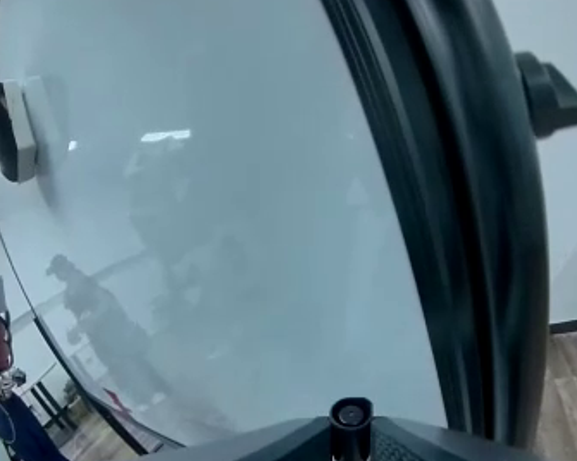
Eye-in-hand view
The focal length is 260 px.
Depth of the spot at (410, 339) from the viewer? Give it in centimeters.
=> The depth is 9.1 cm.
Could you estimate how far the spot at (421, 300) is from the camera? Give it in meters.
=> Estimated at 0.082 m.
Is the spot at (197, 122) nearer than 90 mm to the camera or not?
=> no
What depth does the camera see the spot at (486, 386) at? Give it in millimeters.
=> About 69 mm from the camera.
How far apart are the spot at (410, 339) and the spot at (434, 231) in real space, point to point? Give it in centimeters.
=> About 4.8 cm, straight-line.
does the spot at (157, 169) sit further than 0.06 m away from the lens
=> yes
